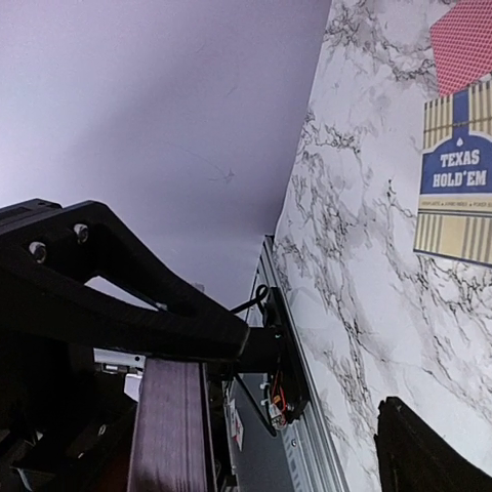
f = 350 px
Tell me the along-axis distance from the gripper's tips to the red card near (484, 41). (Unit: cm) Estimated 12.7 centimetres.
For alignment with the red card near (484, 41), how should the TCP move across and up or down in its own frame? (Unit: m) It's 0.126 metres to the right and 0.125 metres up in the gripper's frame.
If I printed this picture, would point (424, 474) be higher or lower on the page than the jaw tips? Point (424, 474) is lower in the picture.
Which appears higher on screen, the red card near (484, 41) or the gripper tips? The red card near (484, 41) is higher in the image.
